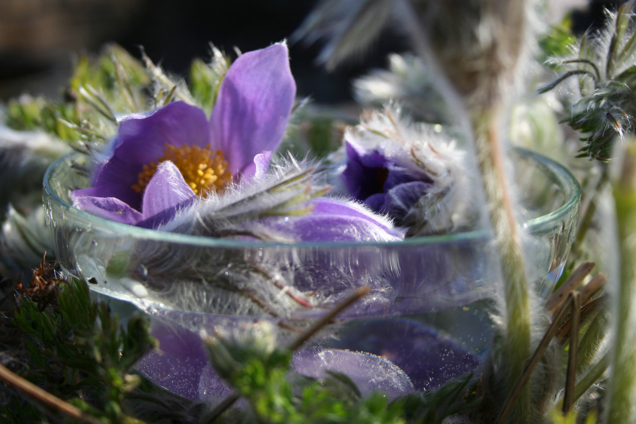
### How long is the clear glass bowl at (311, 279) please?
A: 4 centimetres
B: 11 centimetres
C: 19 centimetres
D: 6 centimetres
B

### Of the purple pasque flower at (194, 145) and the brown pine needle at (299, 342), which one is farther from the camera?
A: the brown pine needle
B: the purple pasque flower
B

### what is distance between the glass bowl rim at (226, 242) and the clear glass bowl at (311, 279)
A: 1 centimetre
B: 2 centimetres
B

### Counting whichever dimension is longest, which is bigger, the glass bowl rim at (226, 242) or the brown pine needle at (299, 342)?
A: the glass bowl rim
B: the brown pine needle
A

